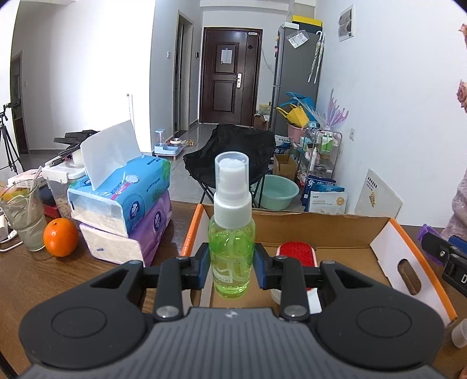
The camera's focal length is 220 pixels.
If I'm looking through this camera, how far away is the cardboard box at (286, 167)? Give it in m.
Roughly 2.029 metres from the viewpoint.
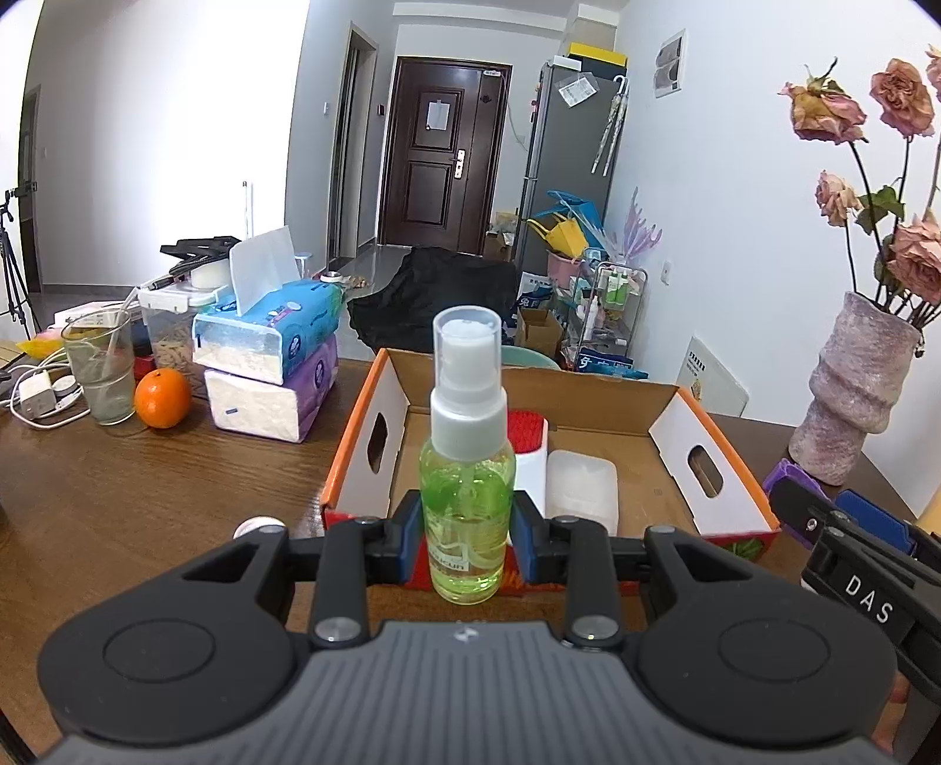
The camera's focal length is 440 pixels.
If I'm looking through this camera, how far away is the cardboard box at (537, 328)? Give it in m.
Roughly 2.176 metres from the viewpoint.
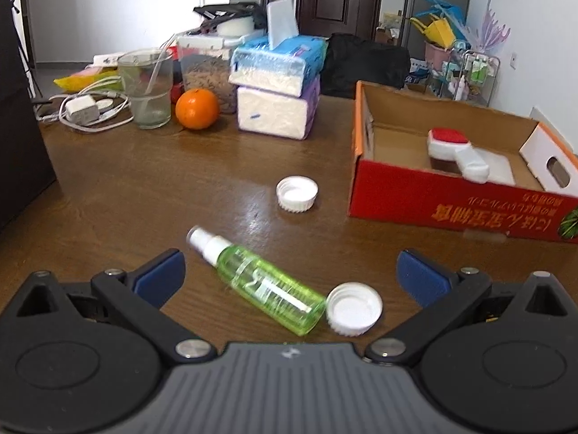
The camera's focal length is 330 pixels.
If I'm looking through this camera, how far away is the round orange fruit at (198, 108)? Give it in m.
Roughly 0.448 metres from the viewpoint.
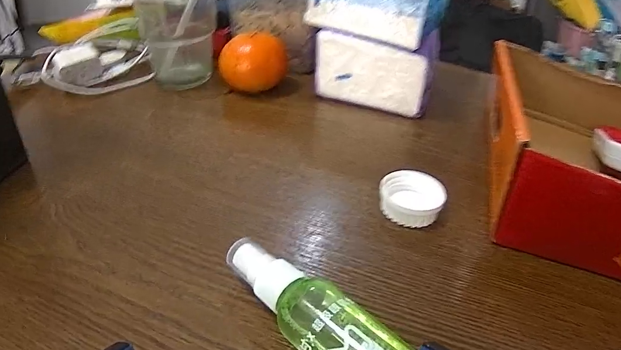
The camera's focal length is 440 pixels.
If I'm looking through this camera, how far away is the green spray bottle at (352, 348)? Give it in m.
Roughly 0.167 metres from the viewpoint.
